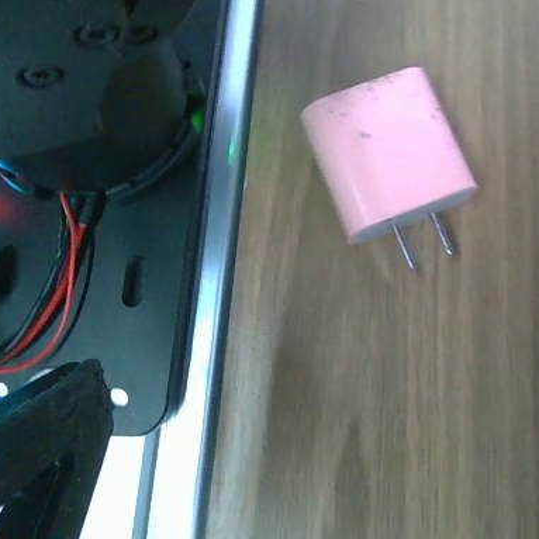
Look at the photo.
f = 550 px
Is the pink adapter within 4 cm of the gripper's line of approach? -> yes
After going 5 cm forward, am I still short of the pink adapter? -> yes
